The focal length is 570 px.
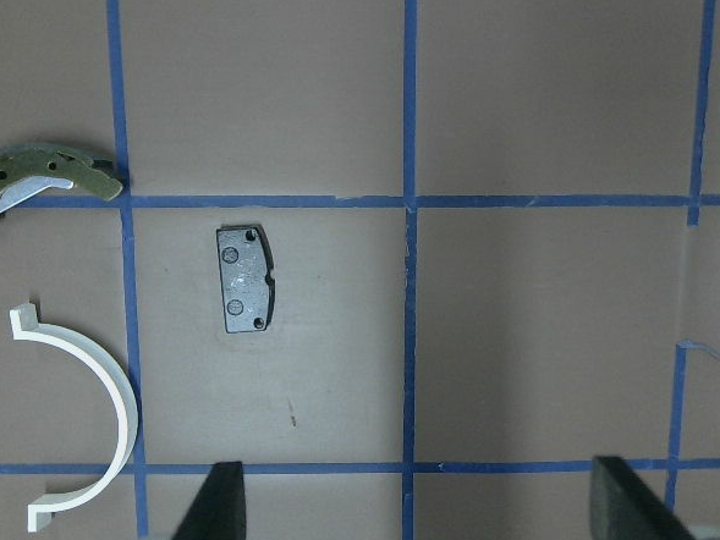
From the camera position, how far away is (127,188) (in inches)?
18.84

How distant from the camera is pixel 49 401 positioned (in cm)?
50.6

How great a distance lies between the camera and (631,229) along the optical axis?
481 millimetres

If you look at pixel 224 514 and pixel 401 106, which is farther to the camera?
pixel 401 106

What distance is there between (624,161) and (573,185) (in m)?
0.046

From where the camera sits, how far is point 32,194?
1.544 ft

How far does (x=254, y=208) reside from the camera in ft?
1.576

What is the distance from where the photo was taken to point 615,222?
18.91 inches

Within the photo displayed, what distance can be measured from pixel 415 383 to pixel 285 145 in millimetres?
234

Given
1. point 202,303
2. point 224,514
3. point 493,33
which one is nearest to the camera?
point 224,514

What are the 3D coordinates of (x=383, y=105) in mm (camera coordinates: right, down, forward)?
(19, -136, 468)

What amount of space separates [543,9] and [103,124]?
14.65 inches

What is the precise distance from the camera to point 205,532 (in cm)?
11.4

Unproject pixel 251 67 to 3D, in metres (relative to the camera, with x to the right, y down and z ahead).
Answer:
(-0.089, -0.165, 0.464)

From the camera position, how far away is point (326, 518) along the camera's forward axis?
521 millimetres

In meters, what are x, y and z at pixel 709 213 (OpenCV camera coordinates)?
(0.299, -0.049, 0.479)

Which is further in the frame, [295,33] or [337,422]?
[337,422]

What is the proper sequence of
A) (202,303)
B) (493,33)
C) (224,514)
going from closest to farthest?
(224,514) < (493,33) < (202,303)

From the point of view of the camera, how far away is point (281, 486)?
51.6 centimetres

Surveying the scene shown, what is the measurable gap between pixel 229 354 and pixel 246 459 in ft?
0.323

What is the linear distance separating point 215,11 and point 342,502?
0.437m

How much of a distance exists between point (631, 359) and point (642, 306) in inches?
1.93
